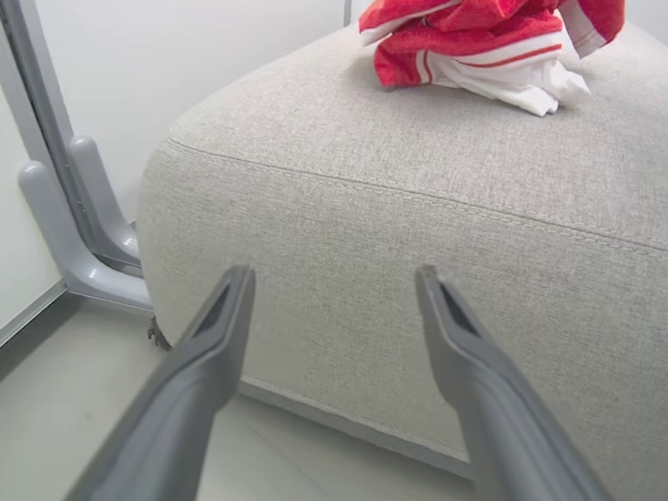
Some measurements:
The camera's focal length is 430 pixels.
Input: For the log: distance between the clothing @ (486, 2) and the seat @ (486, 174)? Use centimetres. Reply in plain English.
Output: The actual distance between the clothing @ (486, 2) and the seat @ (486, 174) is close to 10.5 centimeters.
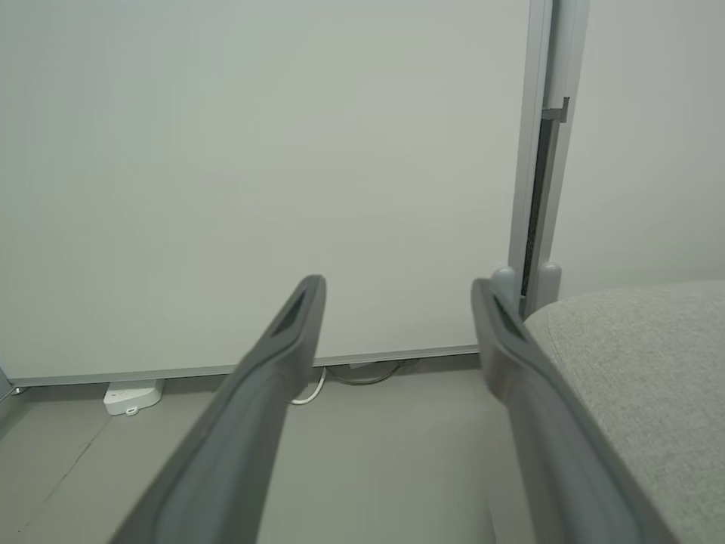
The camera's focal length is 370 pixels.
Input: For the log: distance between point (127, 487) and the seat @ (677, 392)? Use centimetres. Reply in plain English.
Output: The actual distance between point (127, 487) and the seat @ (677, 392) is close to 72.2 centimeters.
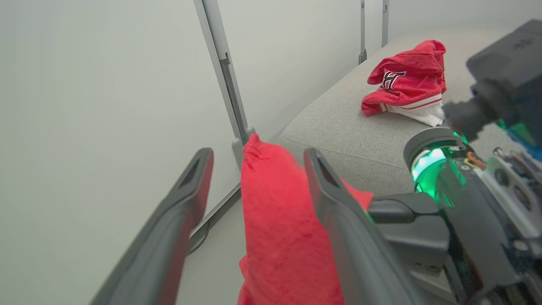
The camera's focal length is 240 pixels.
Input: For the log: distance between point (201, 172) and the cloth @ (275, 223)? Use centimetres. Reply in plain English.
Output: The actual distance between point (201, 172) and the cloth @ (275, 223) is close to 5.5 centimeters.
